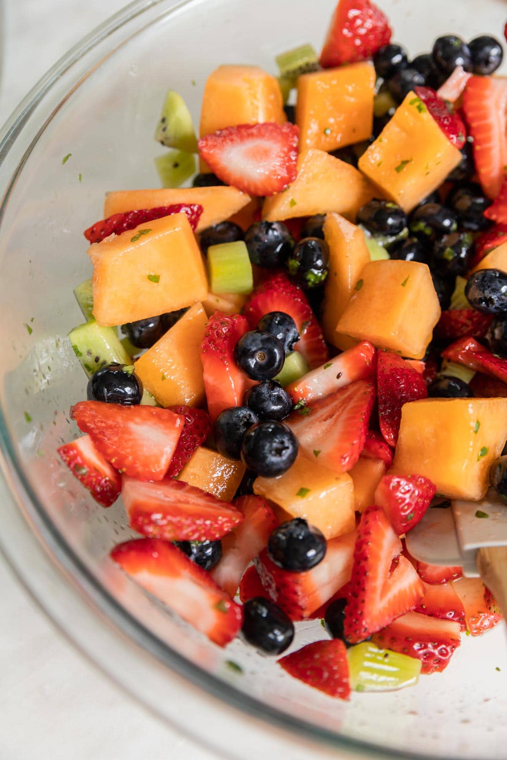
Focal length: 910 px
is the cantaloupe cube at pixel (x=170, y=196) more distant from the lens than the blueberry at pixel (x=267, y=626) yes
is the kiwi piece at pixel (x=175, y=125) more distant from the lens than the red strawberry at pixel (x=378, y=579) yes
is pixel (x=183, y=523) more distant from the lens than pixel (x=488, y=281) no
